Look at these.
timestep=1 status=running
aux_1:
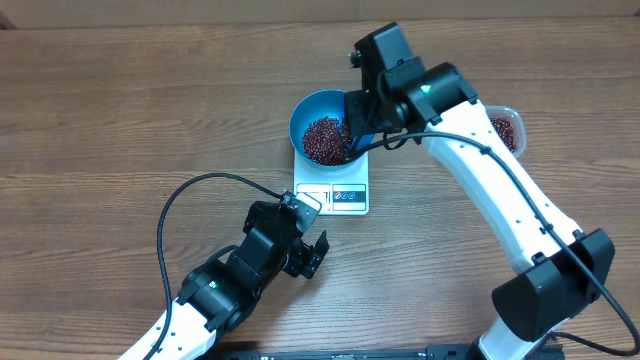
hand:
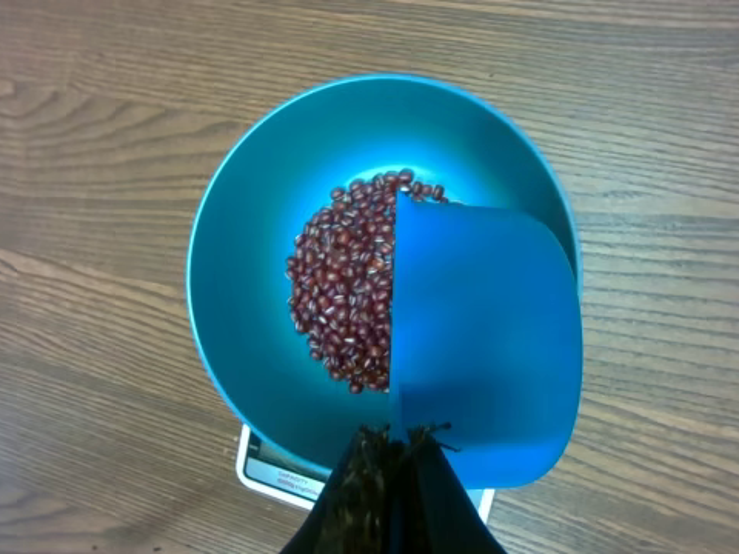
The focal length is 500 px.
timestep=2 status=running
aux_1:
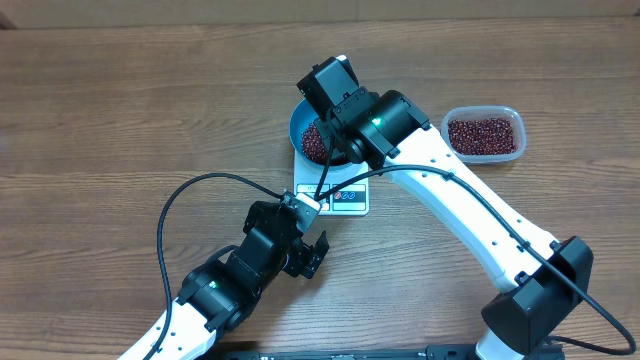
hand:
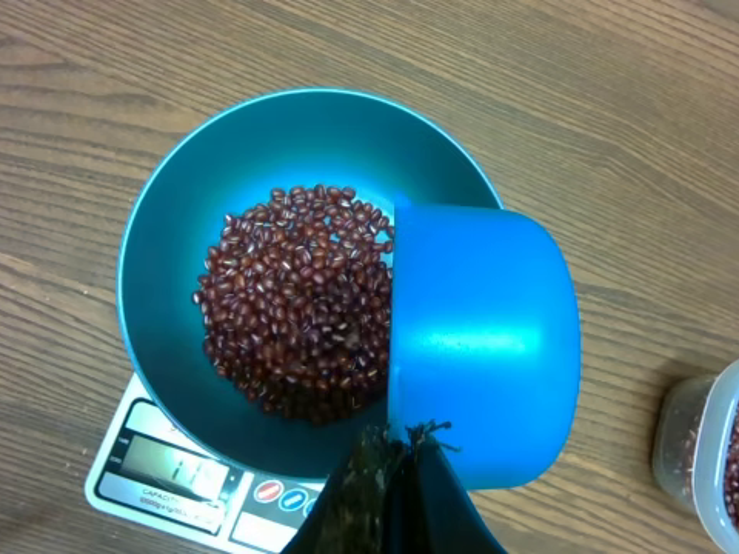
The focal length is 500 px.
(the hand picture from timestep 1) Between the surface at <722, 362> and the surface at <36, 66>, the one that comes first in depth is the surface at <722, 362>.
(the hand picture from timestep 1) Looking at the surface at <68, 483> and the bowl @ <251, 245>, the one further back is the surface at <68, 483>.
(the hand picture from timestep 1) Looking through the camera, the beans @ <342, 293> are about 10.1 inches away.
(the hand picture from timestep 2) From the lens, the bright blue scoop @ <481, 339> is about 4.2 inches away.
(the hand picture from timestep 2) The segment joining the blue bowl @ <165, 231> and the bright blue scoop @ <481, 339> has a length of 6.7 inches.
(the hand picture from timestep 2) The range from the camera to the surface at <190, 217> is 9.5 inches.
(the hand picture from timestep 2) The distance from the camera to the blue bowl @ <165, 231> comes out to 8.9 inches.
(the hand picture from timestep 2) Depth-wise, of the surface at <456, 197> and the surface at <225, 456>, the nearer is the surface at <225, 456>.
